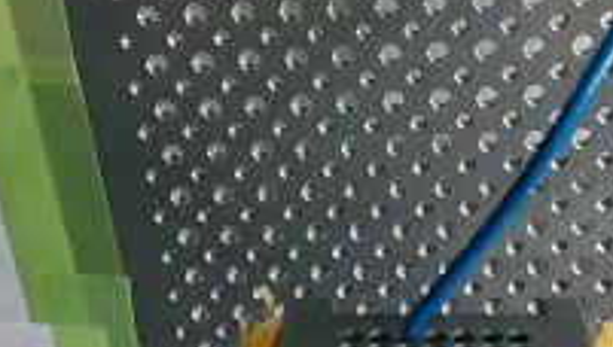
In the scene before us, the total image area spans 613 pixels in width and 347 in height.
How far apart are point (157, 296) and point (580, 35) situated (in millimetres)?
228

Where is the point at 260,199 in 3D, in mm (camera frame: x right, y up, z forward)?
(-20, -12, 418)

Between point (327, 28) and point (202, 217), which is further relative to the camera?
point (202, 217)

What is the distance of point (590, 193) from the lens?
15.32 inches

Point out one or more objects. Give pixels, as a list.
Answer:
- blue cable (565, 117)

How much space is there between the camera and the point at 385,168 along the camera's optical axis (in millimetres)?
402

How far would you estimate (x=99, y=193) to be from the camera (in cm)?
43.0

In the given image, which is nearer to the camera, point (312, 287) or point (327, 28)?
point (327, 28)

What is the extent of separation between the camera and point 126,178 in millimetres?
425

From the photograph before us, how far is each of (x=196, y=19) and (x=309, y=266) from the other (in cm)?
12.0

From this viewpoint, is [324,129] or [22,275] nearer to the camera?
[324,129]

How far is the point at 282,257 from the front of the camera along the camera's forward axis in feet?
1.396

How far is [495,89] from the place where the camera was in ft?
1.254

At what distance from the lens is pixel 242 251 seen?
16.84 inches

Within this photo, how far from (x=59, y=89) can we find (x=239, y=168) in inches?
3.26

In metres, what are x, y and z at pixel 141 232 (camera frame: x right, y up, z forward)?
(-0.075, -0.028, 0.434)

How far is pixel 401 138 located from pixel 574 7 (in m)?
0.092

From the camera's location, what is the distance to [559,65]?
379mm
